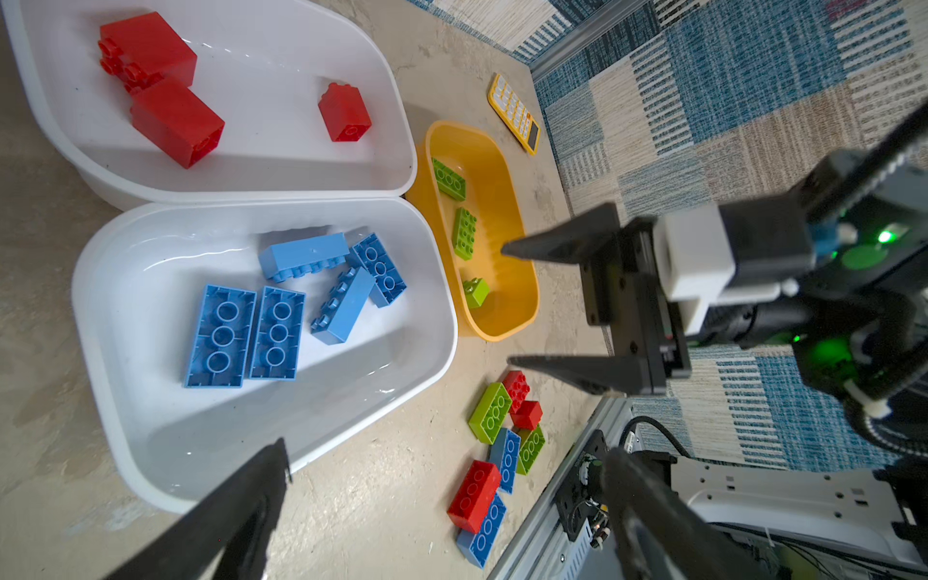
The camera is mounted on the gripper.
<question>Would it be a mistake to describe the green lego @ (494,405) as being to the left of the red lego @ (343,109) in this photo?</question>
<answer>yes</answer>
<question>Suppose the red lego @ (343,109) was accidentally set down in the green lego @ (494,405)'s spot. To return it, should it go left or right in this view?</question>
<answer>left</answer>
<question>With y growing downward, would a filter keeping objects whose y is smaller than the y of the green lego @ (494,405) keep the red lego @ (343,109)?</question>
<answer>yes</answer>
